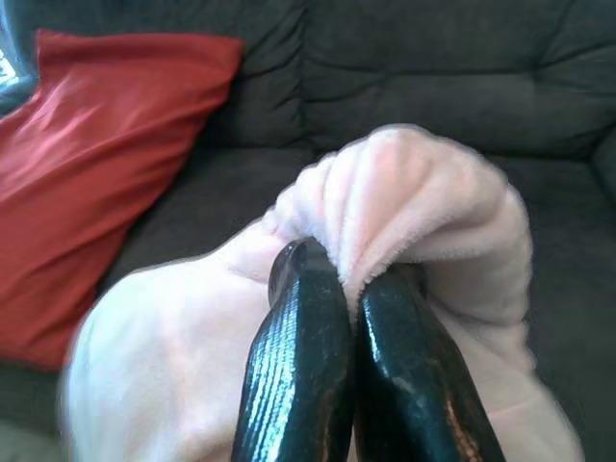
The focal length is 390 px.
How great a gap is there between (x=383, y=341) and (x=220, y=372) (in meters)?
0.057

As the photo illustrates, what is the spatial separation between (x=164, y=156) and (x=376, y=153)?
582 mm

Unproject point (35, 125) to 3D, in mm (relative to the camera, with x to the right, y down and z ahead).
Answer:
(-466, -170, 656)

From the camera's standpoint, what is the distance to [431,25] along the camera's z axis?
0.593 m

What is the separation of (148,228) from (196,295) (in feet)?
1.600

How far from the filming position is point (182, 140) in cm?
64.5

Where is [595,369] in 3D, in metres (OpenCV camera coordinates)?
(0.255, 0.128, 0.346)

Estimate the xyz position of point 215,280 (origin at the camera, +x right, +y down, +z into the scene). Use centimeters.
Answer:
(-3.0, 1.7, 12.4)

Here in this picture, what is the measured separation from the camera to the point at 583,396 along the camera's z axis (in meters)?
0.335

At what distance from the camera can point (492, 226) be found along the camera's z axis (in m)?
0.090

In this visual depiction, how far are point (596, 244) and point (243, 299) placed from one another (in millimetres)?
481

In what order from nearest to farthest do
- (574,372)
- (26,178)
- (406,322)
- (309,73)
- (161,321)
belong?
1. (406,322)
2. (161,321)
3. (574,372)
4. (26,178)
5. (309,73)

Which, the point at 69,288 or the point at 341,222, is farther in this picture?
the point at 69,288

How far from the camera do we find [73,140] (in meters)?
0.586

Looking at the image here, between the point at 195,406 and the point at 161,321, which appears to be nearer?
the point at 195,406

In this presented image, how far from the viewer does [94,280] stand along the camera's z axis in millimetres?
489

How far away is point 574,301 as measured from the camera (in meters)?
0.391

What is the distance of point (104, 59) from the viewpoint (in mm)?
742

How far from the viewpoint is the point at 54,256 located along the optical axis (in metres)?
0.457

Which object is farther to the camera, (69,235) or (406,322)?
(69,235)

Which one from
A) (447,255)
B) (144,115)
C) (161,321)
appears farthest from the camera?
(144,115)

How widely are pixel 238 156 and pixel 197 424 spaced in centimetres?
70.5

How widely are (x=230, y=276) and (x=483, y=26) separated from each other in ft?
2.017
